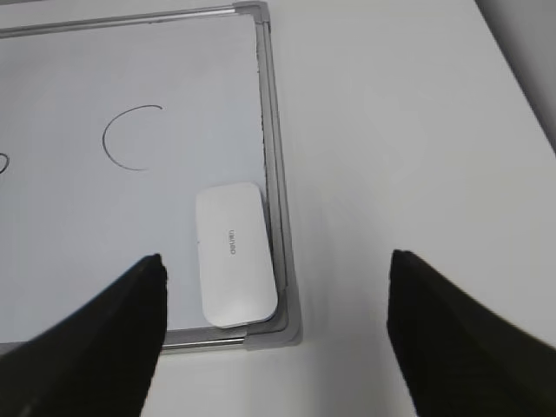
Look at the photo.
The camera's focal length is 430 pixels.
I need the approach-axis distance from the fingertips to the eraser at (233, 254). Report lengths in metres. 0.190 m
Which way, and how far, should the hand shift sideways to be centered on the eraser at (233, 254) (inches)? 1.2 in left
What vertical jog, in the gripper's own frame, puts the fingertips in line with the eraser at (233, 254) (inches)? 4.4 in down
